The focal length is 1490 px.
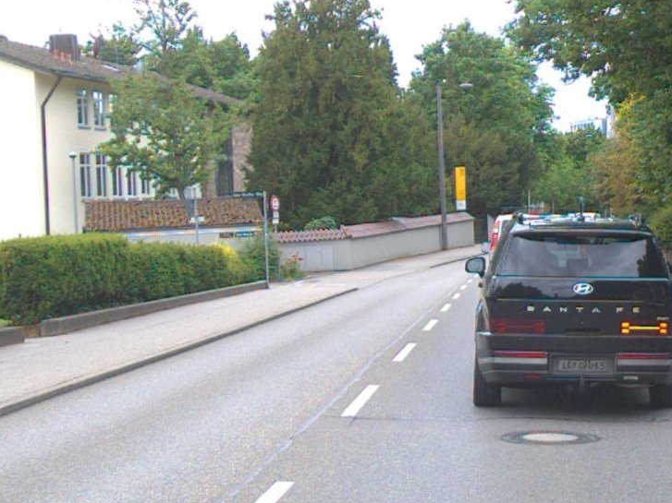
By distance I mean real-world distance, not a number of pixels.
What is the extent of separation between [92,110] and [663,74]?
162 ft

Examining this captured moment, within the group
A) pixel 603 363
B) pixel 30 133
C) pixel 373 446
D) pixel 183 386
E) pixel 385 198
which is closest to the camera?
pixel 373 446

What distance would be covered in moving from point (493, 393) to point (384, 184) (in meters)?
60.4

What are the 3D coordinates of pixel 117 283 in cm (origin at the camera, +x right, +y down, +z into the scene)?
(-451, 64, 3226)

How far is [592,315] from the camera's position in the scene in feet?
40.8

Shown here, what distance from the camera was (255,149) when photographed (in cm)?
7518

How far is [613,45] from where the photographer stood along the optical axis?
22.0 m

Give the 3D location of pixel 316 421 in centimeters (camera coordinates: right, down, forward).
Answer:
(-16, 138, 1292)

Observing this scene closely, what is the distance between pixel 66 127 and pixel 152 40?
5097 millimetres

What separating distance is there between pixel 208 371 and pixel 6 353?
5686 mm

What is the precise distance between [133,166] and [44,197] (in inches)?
161

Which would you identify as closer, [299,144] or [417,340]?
[417,340]

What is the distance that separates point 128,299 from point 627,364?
2288 cm

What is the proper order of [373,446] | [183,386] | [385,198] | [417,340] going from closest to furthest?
[373,446]
[183,386]
[417,340]
[385,198]

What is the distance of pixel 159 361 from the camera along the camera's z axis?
21570 millimetres

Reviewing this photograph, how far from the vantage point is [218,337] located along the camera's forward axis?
1042 inches

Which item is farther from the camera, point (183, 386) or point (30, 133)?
point (30, 133)

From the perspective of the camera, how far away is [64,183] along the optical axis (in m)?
64.5

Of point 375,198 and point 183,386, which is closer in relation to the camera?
point 183,386

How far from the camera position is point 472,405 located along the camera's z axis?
14068mm

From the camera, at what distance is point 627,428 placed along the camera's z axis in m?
12.3

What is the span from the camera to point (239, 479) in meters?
9.89

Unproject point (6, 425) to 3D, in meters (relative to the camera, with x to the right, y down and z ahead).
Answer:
(-3.08, 1.57, 14.74)
